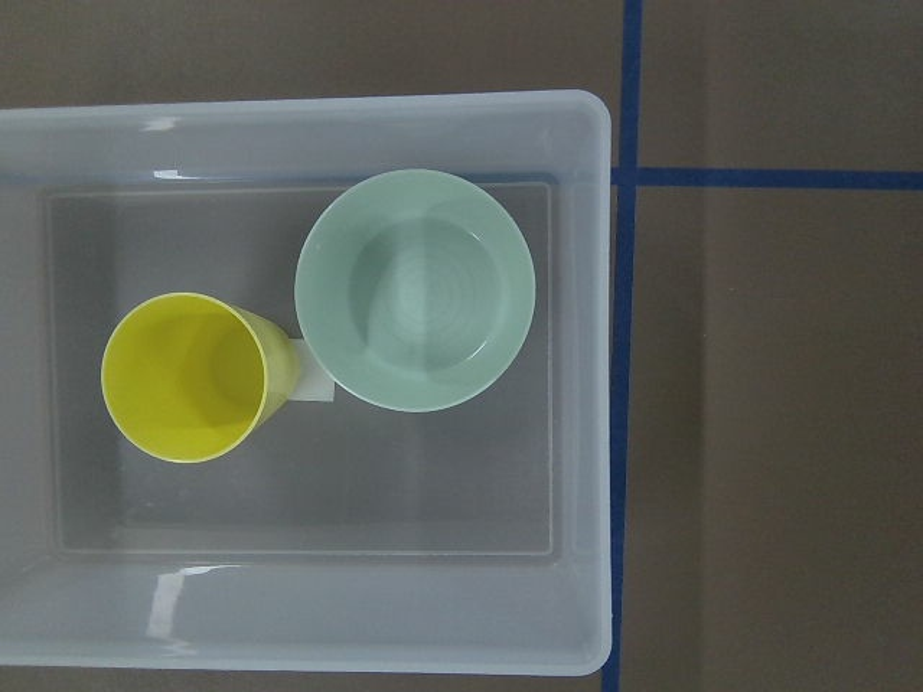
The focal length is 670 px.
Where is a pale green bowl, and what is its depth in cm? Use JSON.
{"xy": [414, 280], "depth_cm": 37.4}
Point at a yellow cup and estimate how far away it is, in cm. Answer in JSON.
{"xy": [196, 368], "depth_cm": 36.6}
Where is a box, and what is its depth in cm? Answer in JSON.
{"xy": [364, 537], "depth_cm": 38.3}
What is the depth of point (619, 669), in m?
0.379
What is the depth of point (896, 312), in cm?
36.5
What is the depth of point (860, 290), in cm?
36.5
